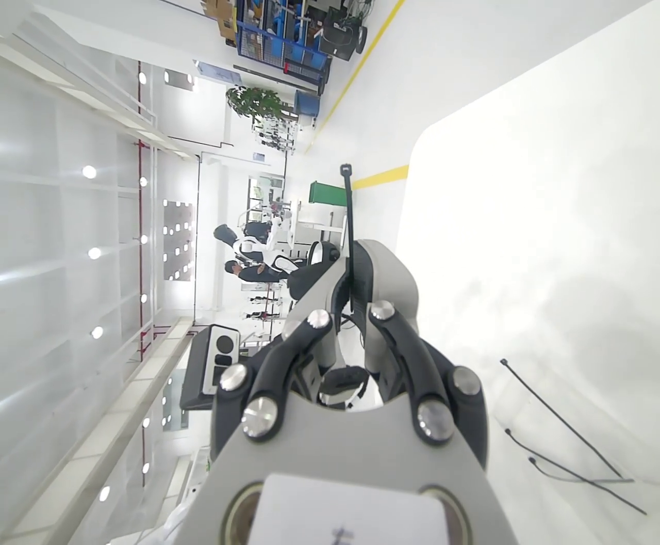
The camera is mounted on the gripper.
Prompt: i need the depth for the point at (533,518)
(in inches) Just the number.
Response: 8.3

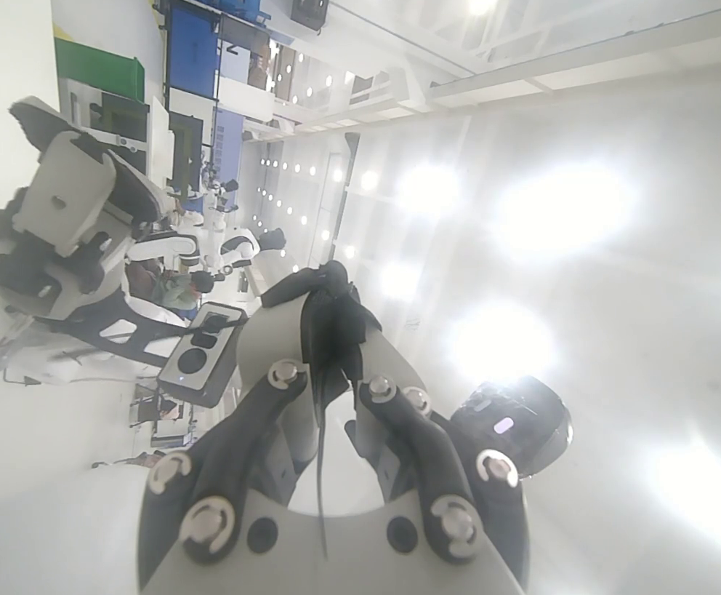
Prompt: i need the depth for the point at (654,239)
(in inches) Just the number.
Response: 81.3

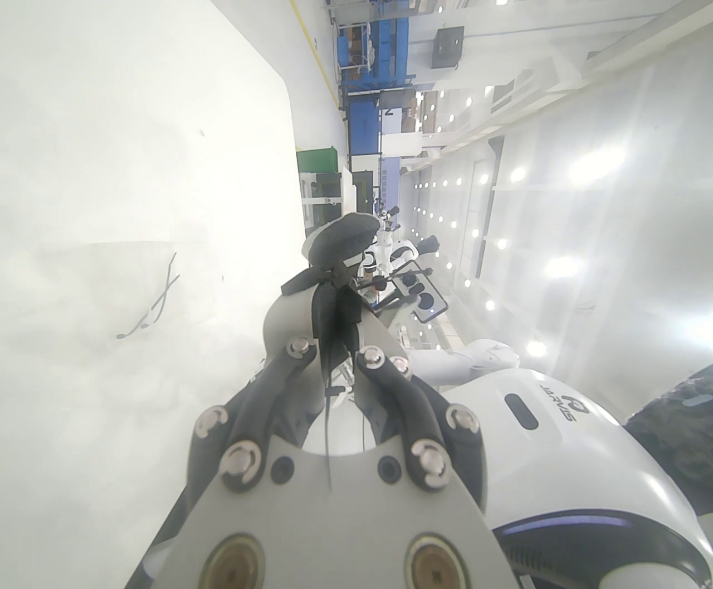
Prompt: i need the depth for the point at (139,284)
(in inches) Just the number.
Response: 10.2

